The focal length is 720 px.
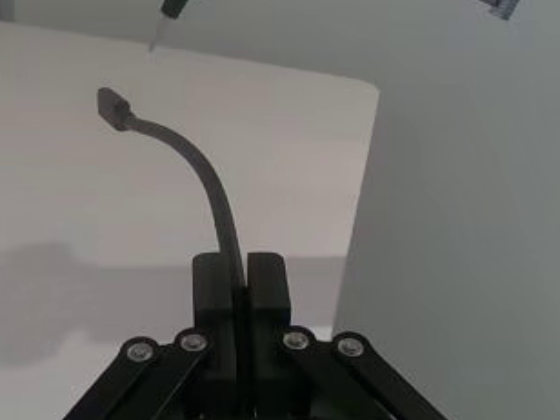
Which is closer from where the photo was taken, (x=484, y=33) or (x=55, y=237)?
(x=55, y=237)

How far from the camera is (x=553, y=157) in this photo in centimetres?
89.9

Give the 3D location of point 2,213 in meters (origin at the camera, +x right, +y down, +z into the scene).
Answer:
(-0.202, 0.003, 0.504)

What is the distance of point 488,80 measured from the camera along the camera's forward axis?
883 mm

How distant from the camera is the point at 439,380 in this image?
1.05 metres

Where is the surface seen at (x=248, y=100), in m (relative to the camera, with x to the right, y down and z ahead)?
(-0.034, -0.114, 0.745)

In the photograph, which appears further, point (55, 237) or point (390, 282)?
point (390, 282)

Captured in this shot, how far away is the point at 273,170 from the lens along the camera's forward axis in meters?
0.61

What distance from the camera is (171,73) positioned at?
2.620 feet

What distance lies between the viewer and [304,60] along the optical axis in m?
0.92

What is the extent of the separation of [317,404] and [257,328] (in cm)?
2.2

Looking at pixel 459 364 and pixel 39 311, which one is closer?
pixel 39 311

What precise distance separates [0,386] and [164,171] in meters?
0.28

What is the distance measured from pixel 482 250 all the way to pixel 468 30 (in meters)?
0.28

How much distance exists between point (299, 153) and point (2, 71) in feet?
1.14

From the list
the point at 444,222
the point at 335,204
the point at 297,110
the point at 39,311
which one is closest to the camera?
the point at 39,311

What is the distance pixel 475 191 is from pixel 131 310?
24.28 inches

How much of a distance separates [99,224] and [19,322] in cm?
12.3

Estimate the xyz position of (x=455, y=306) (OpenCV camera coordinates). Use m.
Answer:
(0.236, 0.130, 0.999)

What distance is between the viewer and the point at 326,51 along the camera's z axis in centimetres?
91.3

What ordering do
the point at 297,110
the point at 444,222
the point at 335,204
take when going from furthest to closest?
the point at 444,222
the point at 297,110
the point at 335,204

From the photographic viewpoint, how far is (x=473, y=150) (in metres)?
0.92

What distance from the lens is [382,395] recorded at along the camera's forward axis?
5.59 inches
